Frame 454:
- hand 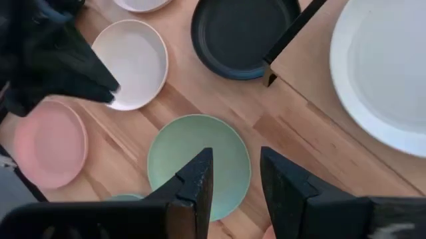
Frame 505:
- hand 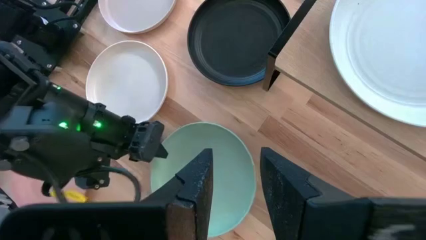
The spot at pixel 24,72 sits 8.7 in from the camera.
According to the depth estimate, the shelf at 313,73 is 10.1 in from the camera.
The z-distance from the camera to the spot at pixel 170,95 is 17.7 in.
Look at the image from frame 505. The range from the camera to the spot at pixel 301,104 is 15.7 in.
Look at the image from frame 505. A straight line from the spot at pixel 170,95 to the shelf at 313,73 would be 11.3 in long.
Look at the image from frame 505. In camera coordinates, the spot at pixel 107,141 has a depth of 11.8 in.
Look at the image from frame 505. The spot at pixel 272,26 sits 16.2 in from the camera.
